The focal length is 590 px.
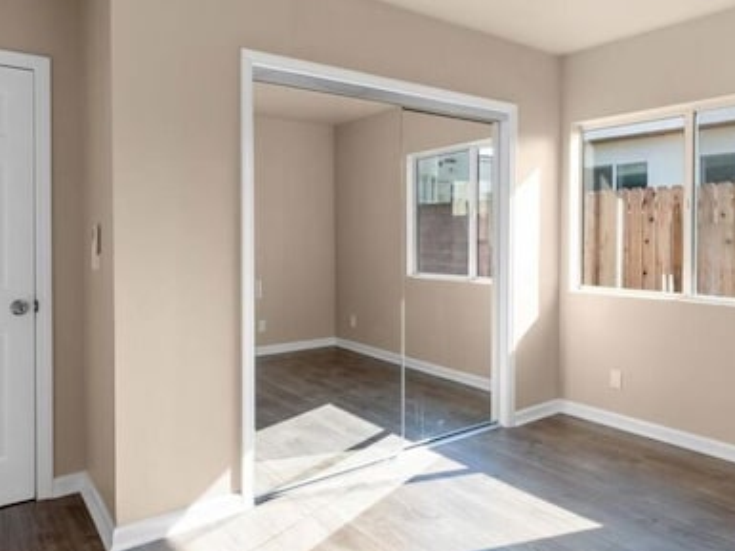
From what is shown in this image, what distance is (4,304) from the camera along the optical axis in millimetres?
2863

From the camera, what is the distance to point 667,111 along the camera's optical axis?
3.82 metres

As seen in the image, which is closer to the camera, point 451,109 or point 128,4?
point 128,4

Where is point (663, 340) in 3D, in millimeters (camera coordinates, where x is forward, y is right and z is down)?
(3870, 1921, 418)

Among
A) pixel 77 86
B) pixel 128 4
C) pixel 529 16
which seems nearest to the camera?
pixel 128 4

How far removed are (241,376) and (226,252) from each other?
606 millimetres

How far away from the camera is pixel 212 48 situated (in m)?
2.71

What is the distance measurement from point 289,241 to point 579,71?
8.25 ft

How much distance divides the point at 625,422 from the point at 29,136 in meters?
4.04

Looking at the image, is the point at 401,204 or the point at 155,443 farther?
the point at 401,204

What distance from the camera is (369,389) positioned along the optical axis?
3998mm

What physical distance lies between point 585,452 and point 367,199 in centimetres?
211

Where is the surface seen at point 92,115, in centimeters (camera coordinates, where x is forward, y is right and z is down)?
(278, -132, -77)

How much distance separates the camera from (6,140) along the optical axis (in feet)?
9.27

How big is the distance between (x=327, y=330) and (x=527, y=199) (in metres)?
1.72

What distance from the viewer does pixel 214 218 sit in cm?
276

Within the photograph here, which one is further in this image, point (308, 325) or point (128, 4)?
point (308, 325)

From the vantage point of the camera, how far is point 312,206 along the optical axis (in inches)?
142

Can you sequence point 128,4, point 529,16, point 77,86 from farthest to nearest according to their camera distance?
point 529,16 > point 77,86 > point 128,4

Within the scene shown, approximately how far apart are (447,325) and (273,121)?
1.94 meters

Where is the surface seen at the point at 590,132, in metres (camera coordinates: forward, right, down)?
(4.34, 1.65, -1.06)

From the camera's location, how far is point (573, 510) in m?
2.96

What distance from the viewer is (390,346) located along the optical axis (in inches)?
158
